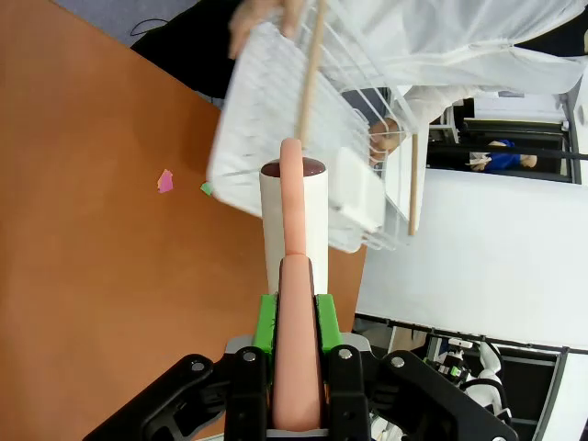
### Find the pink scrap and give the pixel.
165,180

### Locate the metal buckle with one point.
Not in view.

